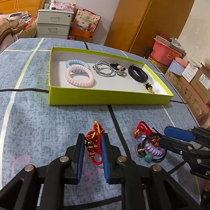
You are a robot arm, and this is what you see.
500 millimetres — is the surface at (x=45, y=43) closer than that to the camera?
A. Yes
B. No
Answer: A
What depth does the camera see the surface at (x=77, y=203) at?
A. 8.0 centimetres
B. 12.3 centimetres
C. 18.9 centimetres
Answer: A
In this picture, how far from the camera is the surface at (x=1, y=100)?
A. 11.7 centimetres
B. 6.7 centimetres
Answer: A
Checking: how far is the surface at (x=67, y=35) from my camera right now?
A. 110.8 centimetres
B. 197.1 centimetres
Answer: A
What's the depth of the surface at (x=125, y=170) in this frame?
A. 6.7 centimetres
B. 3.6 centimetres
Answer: A
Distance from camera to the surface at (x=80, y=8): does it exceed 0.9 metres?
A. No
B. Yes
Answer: B
